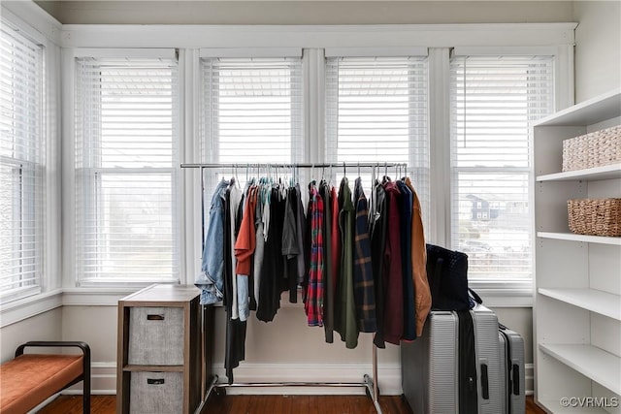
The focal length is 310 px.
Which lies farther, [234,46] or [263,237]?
[234,46]

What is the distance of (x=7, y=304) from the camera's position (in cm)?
185

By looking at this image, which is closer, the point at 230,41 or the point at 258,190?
the point at 258,190

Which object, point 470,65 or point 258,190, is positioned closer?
point 258,190

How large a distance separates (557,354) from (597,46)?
198cm

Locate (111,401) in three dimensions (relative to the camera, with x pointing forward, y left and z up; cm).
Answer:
(213, 135, -132)

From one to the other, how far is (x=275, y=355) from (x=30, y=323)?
1585 millimetres

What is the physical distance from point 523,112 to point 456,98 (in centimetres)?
49

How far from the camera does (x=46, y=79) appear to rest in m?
2.14

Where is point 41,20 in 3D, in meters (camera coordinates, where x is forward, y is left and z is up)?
(2.09, 1.79, 1.24)

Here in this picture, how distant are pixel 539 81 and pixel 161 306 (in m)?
2.94

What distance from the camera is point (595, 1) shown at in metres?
2.05

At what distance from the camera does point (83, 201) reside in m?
2.26

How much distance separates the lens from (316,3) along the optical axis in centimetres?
225

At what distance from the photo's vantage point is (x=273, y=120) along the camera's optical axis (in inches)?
88.9

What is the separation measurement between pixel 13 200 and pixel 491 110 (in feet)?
10.6

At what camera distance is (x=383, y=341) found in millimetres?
1691

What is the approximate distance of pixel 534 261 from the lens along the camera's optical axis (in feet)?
6.76

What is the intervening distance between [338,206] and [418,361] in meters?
1.02

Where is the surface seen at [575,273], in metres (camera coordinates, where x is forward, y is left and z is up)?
(2.04, -1.72, -0.43)

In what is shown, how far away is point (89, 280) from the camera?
2.25 m
